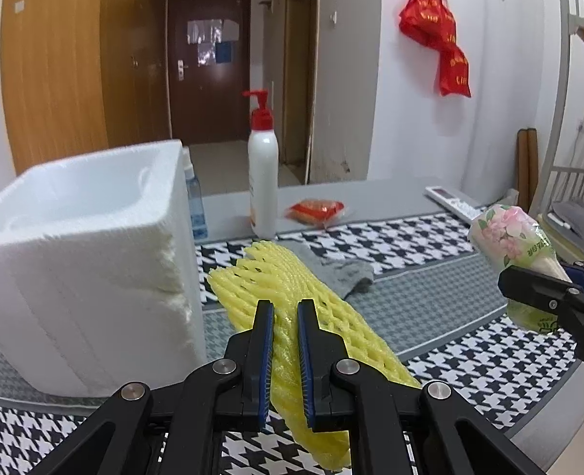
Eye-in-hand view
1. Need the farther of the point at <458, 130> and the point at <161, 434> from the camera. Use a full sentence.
As for the point at <458, 130> and the point at <161, 434>, the farther away is the point at <458, 130>.
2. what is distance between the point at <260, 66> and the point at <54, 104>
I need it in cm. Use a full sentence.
A straight line from the point at <260, 66> to the point at <54, 104> would be 294 cm long.
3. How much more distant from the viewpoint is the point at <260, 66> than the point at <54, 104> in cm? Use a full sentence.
The camera's distance to the point at <260, 66> is greater than its distance to the point at <54, 104> by 239 cm.
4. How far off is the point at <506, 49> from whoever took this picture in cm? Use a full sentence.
From the viewpoint of this photo, the point at <506, 49> is 128 cm away.
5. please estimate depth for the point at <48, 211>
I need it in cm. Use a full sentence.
The photo places the point at <48, 211> at a depth of 23 cm.
